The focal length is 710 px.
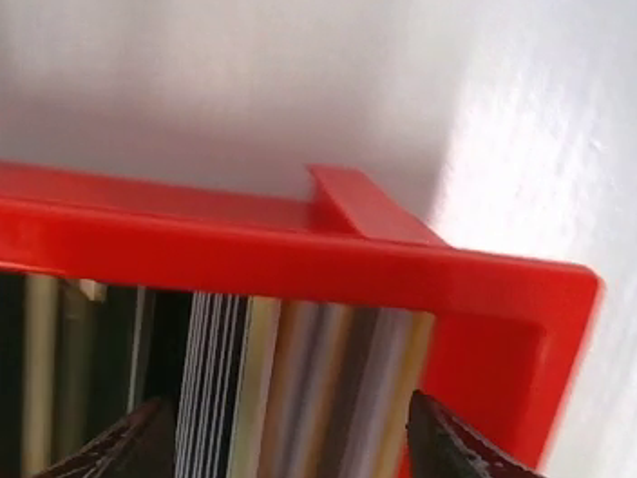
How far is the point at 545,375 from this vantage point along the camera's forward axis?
12.8 cm

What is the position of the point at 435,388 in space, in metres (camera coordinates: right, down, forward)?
(0.027, 0.035, 0.164)

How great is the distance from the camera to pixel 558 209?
192 mm

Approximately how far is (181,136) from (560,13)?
0.329ft

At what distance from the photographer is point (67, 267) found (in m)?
0.11

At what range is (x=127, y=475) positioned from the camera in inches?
4.00

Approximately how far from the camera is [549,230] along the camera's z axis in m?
0.19

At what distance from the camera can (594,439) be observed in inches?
8.17

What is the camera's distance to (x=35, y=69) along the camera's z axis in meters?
0.19

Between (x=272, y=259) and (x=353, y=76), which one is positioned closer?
(x=272, y=259)

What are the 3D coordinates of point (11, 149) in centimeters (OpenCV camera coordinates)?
(-8.3, -2.4, 19.3)

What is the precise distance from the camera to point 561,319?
0.12 metres

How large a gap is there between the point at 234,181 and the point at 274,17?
0.04 m

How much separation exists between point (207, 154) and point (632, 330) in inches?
5.03

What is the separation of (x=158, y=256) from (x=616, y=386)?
15.0 centimetres

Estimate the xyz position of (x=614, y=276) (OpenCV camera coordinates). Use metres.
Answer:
(0.081, 0.010, 0.195)

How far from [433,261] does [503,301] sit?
16 mm

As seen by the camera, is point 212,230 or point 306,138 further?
point 306,138

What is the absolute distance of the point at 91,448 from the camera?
0.343 ft
